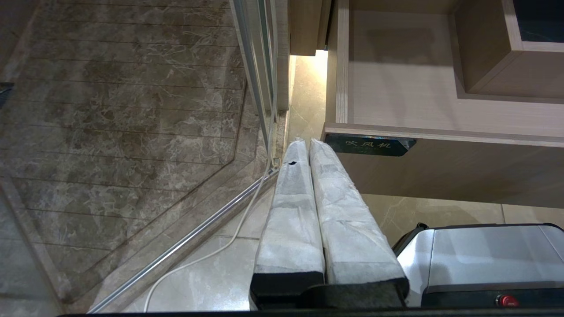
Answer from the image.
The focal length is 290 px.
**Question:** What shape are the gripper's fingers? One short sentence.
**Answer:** They are long and taper toward the tips.

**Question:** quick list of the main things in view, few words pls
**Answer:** gripper fingers, open drawer, tiled floor, metal rail, white cord

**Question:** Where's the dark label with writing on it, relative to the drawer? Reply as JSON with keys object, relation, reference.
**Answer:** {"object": "dark label", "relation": "on", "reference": "front of the drawer"}

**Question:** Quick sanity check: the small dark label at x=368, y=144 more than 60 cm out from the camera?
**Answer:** Nope

